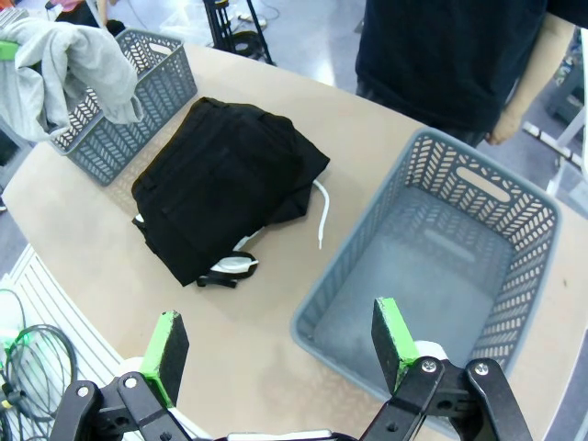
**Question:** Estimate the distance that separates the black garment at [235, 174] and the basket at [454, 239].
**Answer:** 32.3 cm

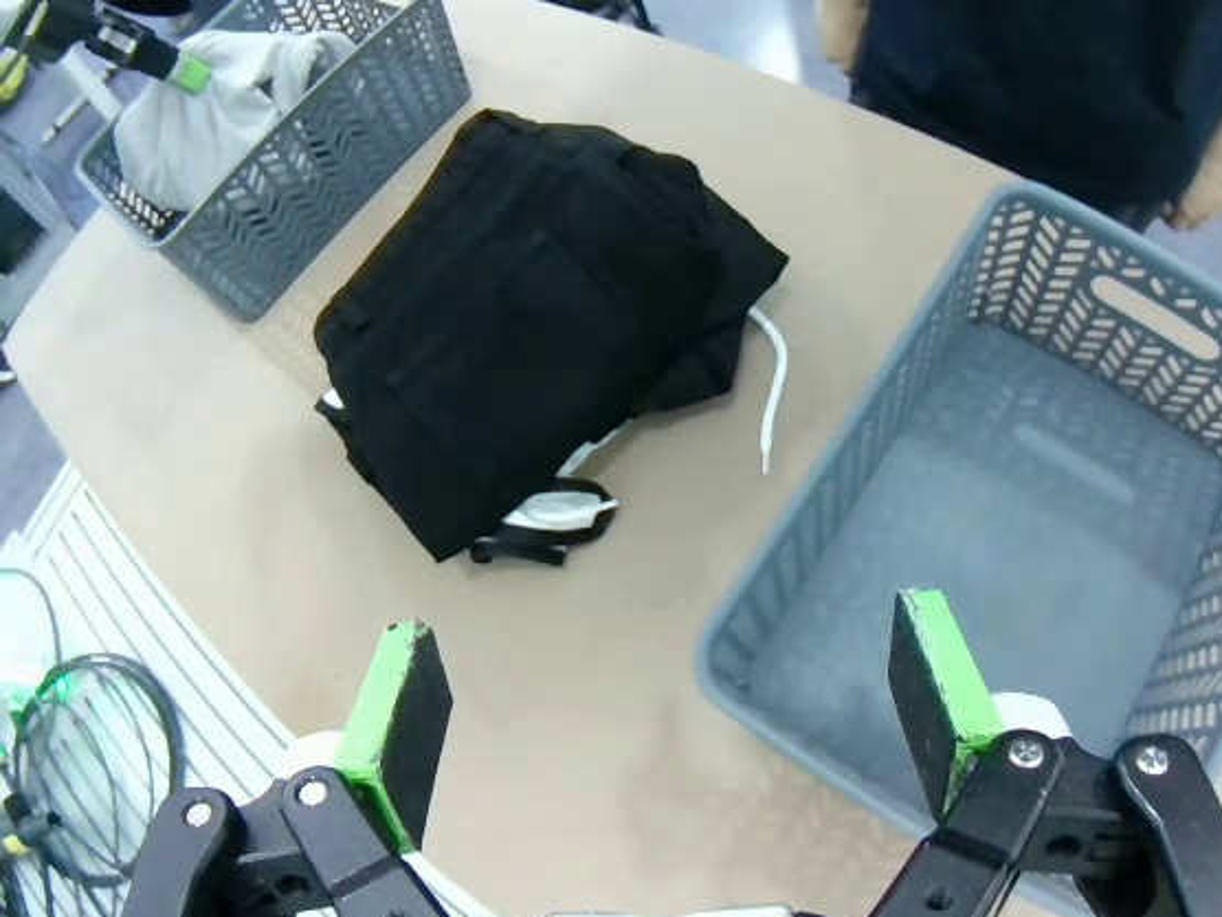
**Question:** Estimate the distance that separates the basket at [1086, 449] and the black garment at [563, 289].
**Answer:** 32.4 cm

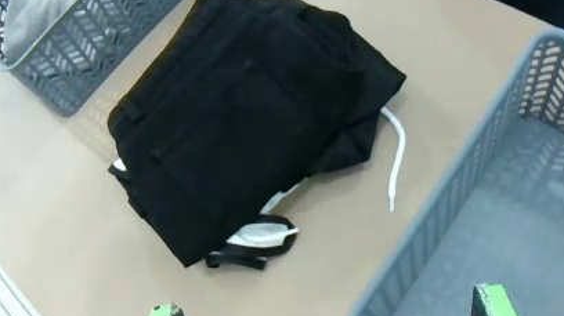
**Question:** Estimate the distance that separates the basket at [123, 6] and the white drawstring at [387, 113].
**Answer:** 34.4 cm

